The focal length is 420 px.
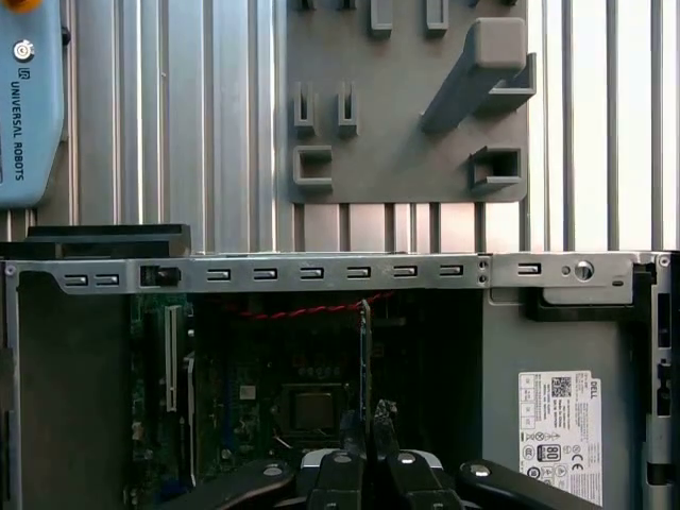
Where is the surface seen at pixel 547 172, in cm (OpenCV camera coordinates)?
(18.5, -7.8, 36.9)

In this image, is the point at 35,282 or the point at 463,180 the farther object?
the point at 463,180

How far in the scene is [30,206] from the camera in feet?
1.129

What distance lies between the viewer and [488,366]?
0.214 meters

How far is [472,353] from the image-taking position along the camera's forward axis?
0.757 ft

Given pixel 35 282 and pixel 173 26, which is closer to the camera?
pixel 35 282

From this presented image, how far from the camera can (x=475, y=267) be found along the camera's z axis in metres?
0.200

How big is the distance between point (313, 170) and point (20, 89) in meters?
0.242

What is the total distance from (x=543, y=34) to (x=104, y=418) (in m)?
0.486

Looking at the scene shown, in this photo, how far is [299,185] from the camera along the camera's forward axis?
1.087ft

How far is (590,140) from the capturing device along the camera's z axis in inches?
14.54

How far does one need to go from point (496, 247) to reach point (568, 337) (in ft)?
0.544

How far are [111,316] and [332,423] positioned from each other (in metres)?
0.199

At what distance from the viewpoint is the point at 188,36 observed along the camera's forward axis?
0.368 m

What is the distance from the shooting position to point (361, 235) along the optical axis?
0.369 meters

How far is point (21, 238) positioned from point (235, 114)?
21.8 centimetres

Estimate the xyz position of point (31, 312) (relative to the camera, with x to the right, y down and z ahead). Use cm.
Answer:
(-16.7, 2.8, 22.6)

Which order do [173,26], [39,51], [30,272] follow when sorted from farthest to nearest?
[173,26]
[39,51]
[30,272]

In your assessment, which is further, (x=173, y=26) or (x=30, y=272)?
(x=173, y=26)

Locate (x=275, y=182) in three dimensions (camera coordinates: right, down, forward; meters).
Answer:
(-0.055, -0.069, 0.368)

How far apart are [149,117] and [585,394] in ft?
1.264

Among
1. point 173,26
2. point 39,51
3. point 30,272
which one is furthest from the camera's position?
point 173,26

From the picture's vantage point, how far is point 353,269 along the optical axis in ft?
0.654
